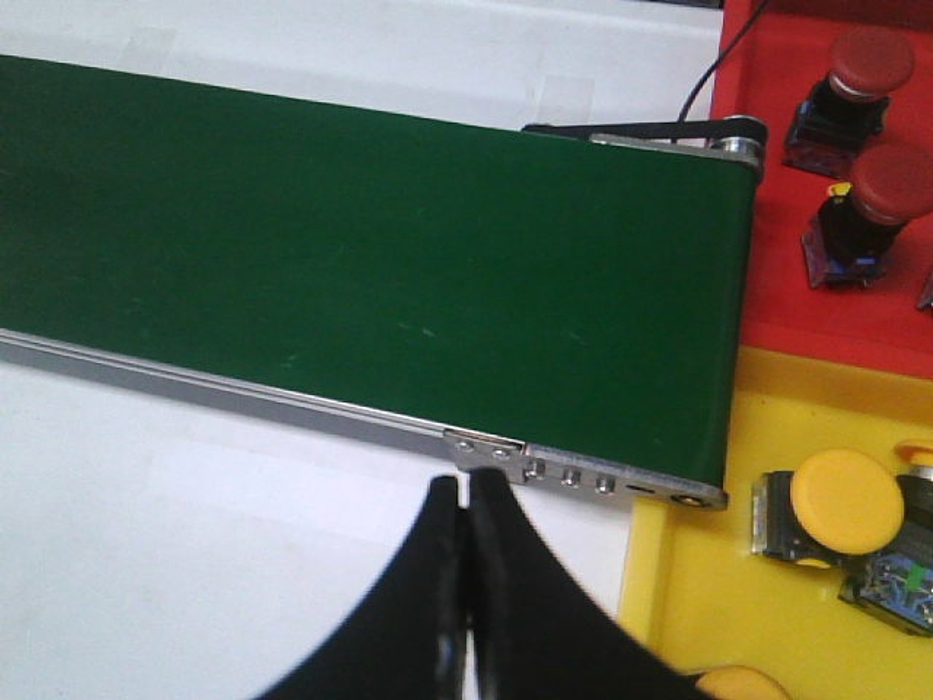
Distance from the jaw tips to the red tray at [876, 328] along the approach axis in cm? 23.7 centimeters
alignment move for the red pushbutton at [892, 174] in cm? 18.0 centimeters to the right, 2.8 centimeters up
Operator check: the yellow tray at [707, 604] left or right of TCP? Right
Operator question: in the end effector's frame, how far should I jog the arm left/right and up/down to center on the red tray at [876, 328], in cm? 20.6 centimeters to the right, 5.3 centimeters down
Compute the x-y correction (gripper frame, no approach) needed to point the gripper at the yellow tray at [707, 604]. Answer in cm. 10.6 centimeters to the right, 15.3 centimeters down
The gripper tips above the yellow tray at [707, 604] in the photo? Yes
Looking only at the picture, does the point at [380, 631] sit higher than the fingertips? No
